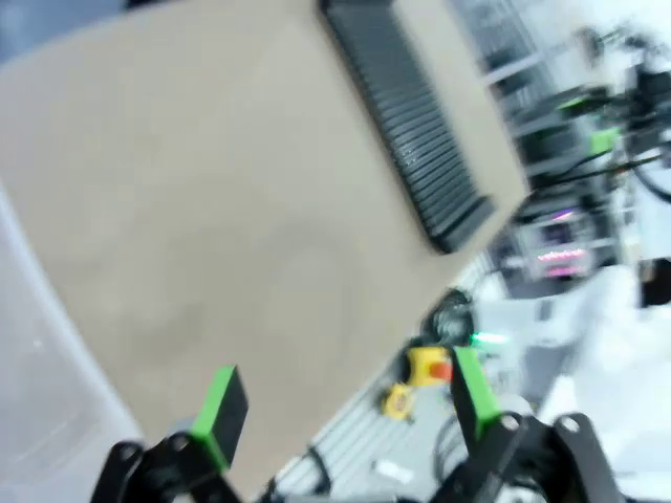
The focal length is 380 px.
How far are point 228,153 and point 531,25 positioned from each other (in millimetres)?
3720

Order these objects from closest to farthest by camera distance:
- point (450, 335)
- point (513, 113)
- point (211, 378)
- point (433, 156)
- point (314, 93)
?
point (211, 378)
point (314, 93)
point (433, 156)
point (450, 335)
point (513, 113)

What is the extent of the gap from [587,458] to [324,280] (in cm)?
43.6

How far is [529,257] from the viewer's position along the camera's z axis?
268.8 centimetres

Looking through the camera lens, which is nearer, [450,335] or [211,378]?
[211,378]

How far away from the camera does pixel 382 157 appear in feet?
1.912

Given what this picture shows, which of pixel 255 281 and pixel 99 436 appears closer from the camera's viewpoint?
pixel 99 436

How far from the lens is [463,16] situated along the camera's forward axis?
101.72 inches

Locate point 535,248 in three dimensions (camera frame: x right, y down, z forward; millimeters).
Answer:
(1528, -62, 2638)

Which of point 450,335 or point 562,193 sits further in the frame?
point 562,193

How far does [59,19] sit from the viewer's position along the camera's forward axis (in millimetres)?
1028

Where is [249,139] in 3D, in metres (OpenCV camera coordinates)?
(-0.109, -0.147, 0.454)

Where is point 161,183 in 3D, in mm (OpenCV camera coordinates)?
(-193, -81, 389)

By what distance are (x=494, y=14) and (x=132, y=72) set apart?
3604mm

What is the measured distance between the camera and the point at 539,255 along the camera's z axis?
262.5 cm

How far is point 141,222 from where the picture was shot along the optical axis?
1.221 ft

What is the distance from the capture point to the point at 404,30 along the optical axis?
62.5 centimetres

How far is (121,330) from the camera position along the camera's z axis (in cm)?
34.9

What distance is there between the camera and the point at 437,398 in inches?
32.16

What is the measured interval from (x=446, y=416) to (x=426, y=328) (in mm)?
242

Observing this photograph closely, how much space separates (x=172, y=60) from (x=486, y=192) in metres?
0.630

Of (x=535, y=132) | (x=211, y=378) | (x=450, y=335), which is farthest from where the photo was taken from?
(x=535, y=132)

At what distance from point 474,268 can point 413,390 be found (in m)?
0.338
